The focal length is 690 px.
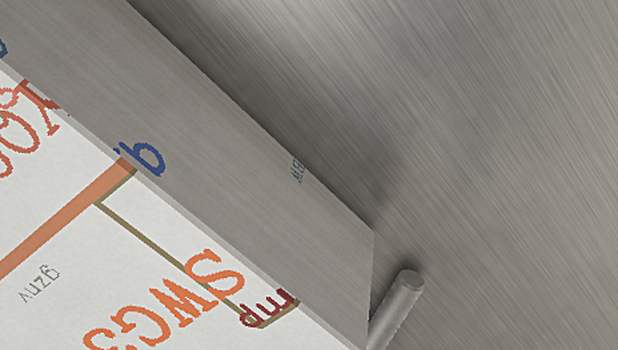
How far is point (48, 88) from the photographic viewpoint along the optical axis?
102mm

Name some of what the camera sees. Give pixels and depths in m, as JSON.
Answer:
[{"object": "box", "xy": [49, 216], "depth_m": 0.112}]

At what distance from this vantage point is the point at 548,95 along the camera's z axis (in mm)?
128

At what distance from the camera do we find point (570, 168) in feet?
0.449

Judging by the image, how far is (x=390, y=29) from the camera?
12.6 cm

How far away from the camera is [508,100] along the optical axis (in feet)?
0.427

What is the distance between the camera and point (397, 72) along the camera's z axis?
0.130 meters
